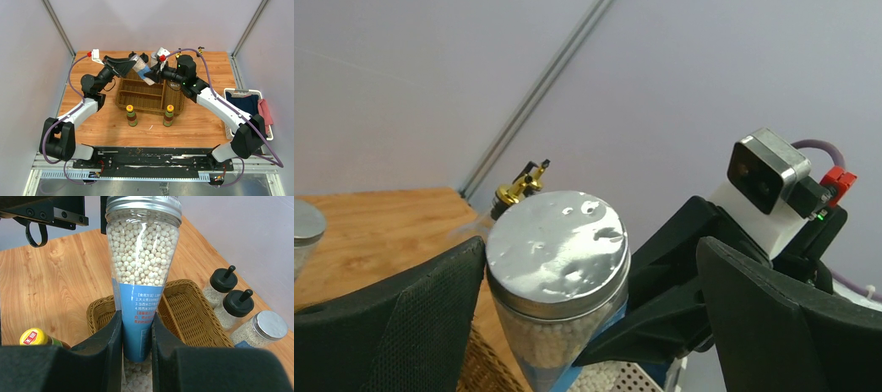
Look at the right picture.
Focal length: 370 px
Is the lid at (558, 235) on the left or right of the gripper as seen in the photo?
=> left
